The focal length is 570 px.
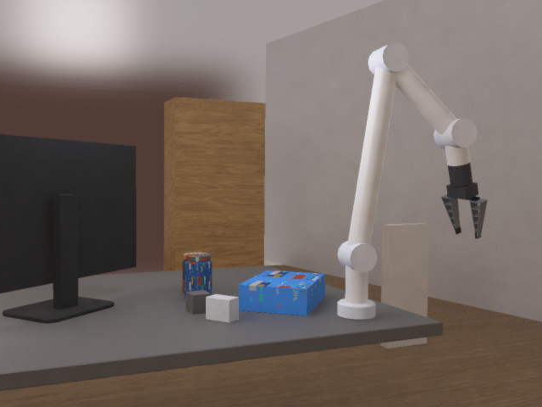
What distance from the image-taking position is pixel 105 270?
1496 millimetres

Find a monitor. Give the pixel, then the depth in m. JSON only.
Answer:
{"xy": [40, 218], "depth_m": 1.300}

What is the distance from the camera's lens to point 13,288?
1.238 metres

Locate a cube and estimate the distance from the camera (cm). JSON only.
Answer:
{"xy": [196, 301], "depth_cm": 134.7}

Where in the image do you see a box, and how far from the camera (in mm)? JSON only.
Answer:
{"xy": [282, 292], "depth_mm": 1357}

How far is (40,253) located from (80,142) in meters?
0.292

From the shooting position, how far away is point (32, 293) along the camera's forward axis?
156.3cm

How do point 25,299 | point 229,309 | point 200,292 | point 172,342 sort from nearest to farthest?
point 172,342
point 229,309
point 200,292
point 25,299

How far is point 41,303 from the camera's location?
1.389 metres

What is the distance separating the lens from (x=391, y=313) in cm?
138.5

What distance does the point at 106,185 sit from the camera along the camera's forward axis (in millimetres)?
1492

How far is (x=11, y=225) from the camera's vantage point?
123.0 centimetres

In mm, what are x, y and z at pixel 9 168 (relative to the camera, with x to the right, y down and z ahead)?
(-565, -76, 1223)

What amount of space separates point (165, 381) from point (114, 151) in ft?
4.773

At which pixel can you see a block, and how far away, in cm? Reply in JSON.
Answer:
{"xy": [222, 308], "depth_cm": 127.3}

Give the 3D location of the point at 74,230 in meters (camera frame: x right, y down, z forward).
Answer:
(-0.471, 0.064, 1.361)

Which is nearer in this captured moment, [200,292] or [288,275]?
[200,292]

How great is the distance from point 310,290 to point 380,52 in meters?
0.576

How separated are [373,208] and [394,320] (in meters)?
0.260

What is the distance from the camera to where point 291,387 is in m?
2.557

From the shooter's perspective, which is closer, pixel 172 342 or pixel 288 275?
pixel 172 342
